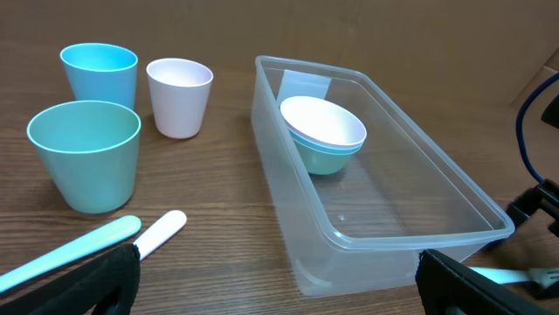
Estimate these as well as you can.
In order to align with the white cup at (x=179, y=77), should the arm translate left or right? -> Left
sideways move needed to align with the container at (x=400, y=205)? (in inches) -> 6.0 in to the right
Along the gripper's pointing direction, would the white cup at (x=179, y=77) lie beyond a 7.9 in advance? Reply YES or NO. -> YES
